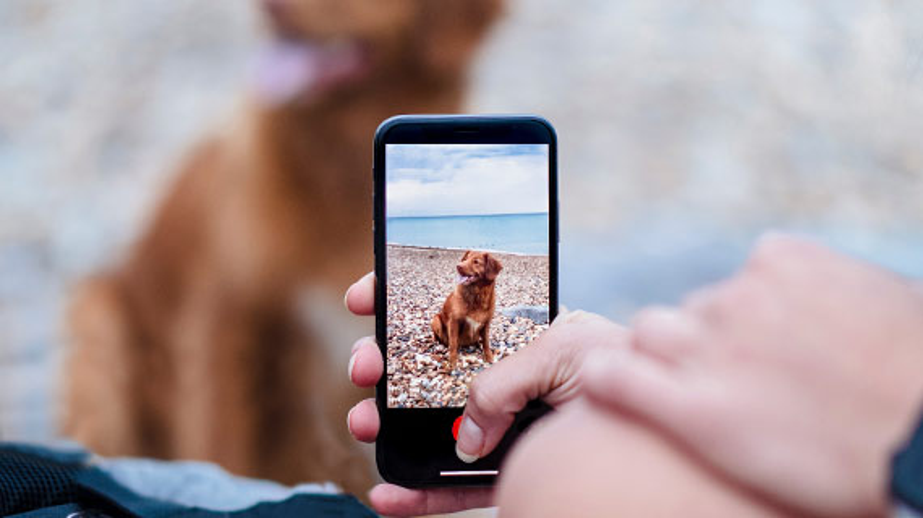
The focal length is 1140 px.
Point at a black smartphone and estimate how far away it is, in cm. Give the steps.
Pixel: (459, 277)
Edges: (429, 484), (478, 115)
Size in pixels = √((478 − 429)² + (484 − 115)²) = 372 px
Actual size ≈ 14.5 cm
Distance from the camera = focal length × actual size ÷ size in pixels = 1140 × 14.5 ÷ 372 = 44.4 cm
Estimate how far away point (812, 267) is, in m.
0.258
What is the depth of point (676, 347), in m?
0.259
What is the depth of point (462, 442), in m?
0.430
